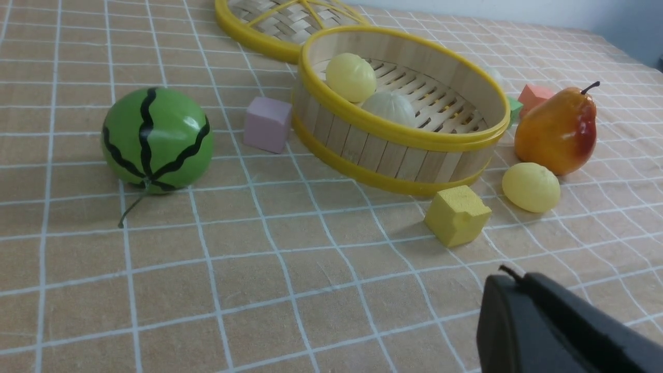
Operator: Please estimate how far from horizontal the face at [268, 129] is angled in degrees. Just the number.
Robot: 89
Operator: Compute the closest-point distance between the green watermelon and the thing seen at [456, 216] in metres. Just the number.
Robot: 0.182
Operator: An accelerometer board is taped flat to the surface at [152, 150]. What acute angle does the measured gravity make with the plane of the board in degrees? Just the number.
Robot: 27
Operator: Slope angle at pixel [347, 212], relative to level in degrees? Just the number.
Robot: 0
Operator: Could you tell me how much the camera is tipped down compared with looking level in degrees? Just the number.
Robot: 38
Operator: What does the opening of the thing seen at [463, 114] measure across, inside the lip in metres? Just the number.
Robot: 0.210
